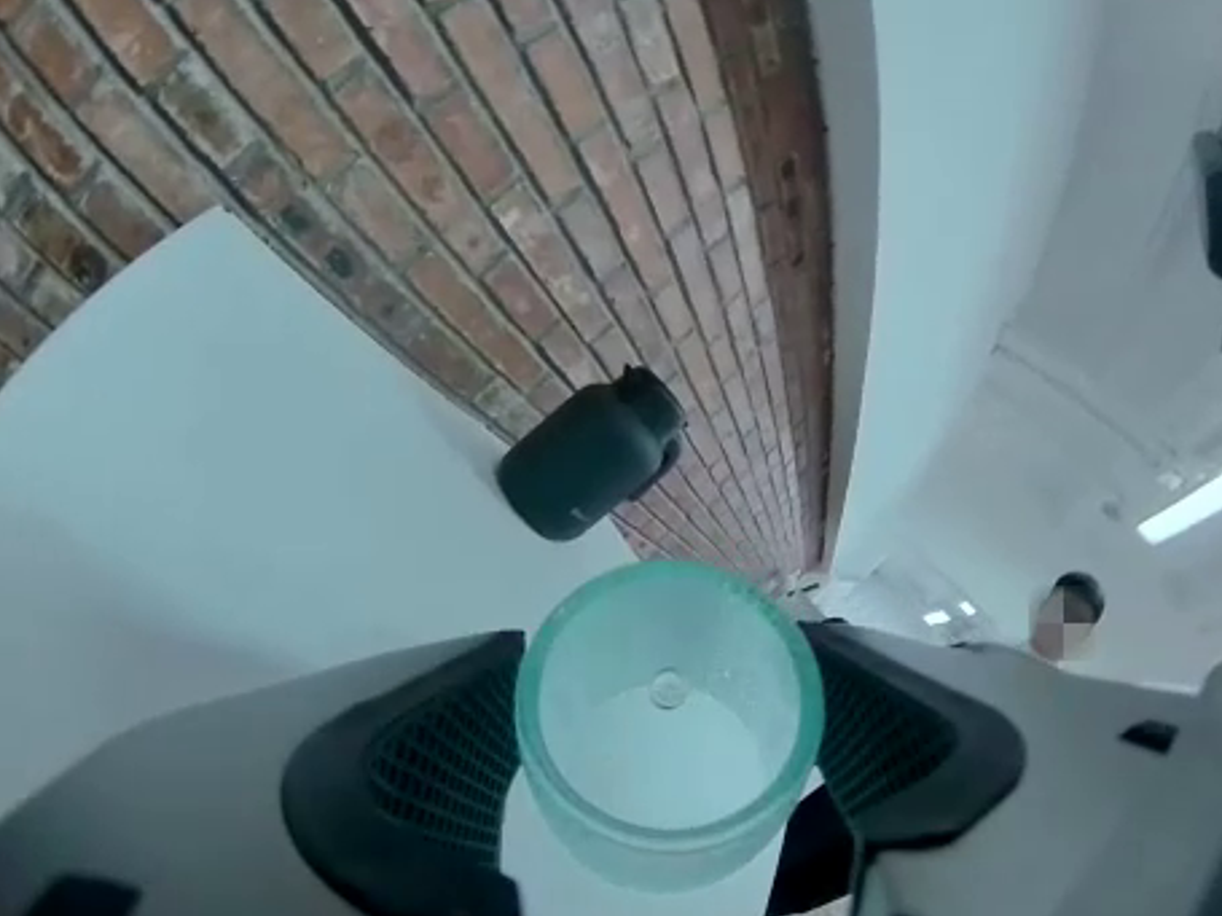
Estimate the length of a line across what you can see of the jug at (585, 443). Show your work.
True size ≈ 13.1 cm
Endpoints: (557, 410), (632, 498)
Apparent size = √((632 − 557)² + (498 − 410)²) = 116 px
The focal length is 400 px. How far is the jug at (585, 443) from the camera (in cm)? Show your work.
Depth = focal length × true size ÷ apparent size = 400 × 13.1 ÷ 116 = 45.2 cm
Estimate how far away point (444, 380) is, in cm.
46.7
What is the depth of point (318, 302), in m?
0.310
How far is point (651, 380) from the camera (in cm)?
45.3
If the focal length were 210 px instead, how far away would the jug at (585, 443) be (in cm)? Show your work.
Depth = focal length × true size ÷ apparent size = 210 × 13.1 ÷ 116 = 23.7 cm
